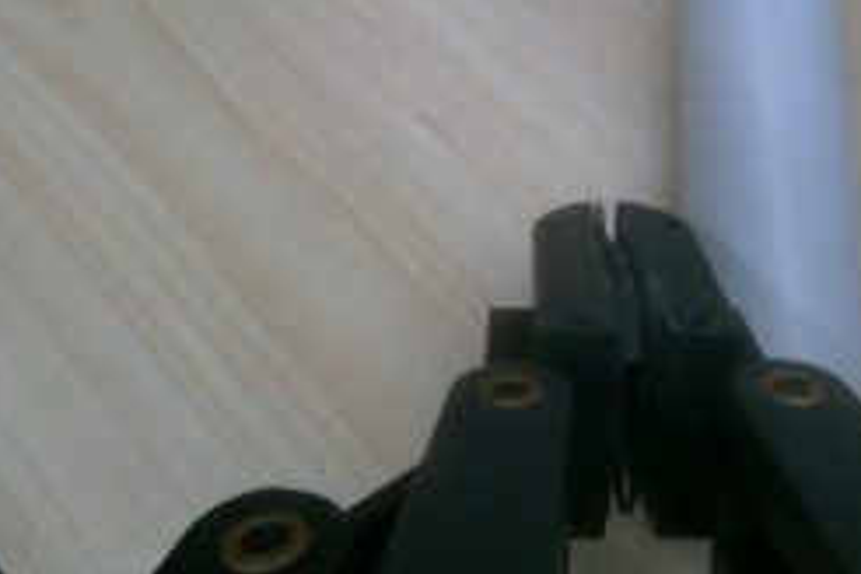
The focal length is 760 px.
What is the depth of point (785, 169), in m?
0.12
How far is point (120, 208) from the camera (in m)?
0.13
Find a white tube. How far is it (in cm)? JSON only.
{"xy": [764, 117], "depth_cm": 12.0}
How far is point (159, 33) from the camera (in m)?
0.14
